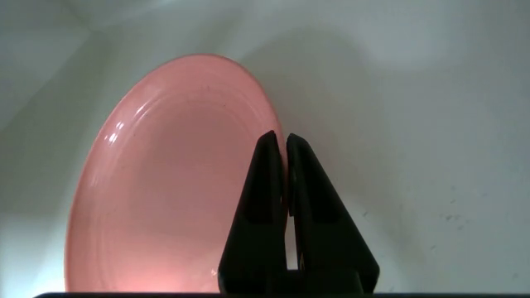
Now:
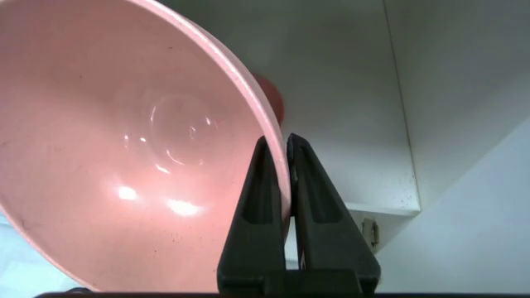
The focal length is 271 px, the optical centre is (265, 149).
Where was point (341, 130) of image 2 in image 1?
out of view
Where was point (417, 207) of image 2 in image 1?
out of view
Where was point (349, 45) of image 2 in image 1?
out of view
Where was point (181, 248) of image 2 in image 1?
out of view
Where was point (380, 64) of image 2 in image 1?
out of view
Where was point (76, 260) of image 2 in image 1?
out of view
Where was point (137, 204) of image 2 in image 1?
out of view
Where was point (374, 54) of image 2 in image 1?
out of view
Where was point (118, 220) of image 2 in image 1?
out of view
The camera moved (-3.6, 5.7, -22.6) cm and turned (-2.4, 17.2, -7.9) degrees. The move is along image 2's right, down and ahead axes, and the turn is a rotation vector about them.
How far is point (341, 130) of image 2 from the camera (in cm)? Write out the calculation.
In image 1: out of view, so can't triangulate
Estimated depth ≈ 33.7 cm
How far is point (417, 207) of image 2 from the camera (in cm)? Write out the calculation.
In image 1: out of view, so can't triangulate
Estimated depth ≈ 27.9 cm
